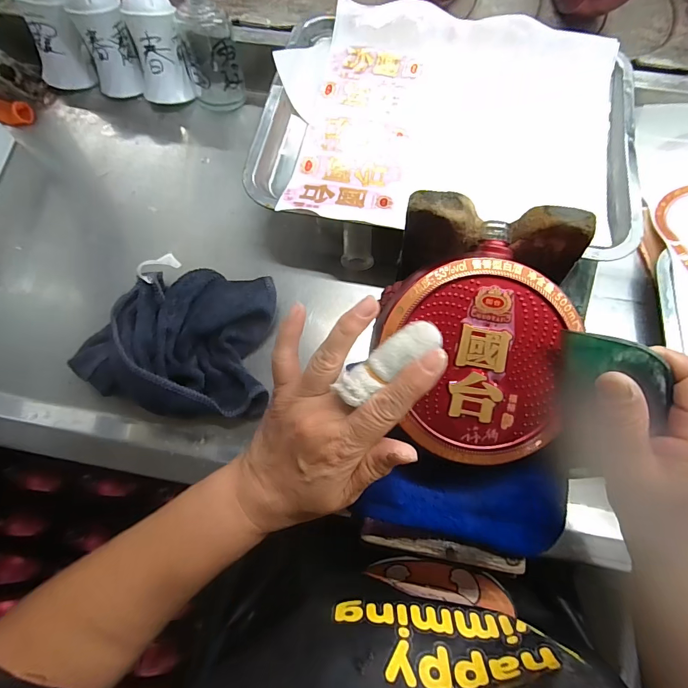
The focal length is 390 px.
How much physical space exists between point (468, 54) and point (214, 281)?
0.353 metres

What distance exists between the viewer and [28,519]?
82.8 cm

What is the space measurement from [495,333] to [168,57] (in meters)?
0.477

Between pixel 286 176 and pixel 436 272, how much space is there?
19.9 cm

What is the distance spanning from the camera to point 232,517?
253mm

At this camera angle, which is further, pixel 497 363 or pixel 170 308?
pixel 170 308

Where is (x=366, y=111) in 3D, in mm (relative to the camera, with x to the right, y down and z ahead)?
(25, -239, 394)

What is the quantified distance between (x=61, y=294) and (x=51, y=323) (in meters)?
0.041

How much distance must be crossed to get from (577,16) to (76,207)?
2.220 ft

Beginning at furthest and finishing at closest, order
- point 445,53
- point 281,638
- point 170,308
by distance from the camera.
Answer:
1. point 445,53
2. point 170,308
3. point 281,638

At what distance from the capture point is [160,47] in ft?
1.428

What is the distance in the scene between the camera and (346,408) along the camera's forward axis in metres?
0.237

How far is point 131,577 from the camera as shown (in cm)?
25.2

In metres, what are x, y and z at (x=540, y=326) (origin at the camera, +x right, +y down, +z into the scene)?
(0.123, -0.012, 0.240)

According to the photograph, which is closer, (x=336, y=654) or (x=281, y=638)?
(x=336, y=654)

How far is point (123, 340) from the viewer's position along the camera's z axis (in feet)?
1.142

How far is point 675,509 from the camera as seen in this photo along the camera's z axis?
8.40 inches

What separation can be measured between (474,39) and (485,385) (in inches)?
14.92

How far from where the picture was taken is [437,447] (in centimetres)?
25.3

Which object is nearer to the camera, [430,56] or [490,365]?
[490,365]

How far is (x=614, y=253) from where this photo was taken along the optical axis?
0.311m

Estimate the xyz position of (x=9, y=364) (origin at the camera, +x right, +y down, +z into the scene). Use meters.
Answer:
(-0.409, 0.024, 0.503)

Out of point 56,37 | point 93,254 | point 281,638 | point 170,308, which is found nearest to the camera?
point 281,638
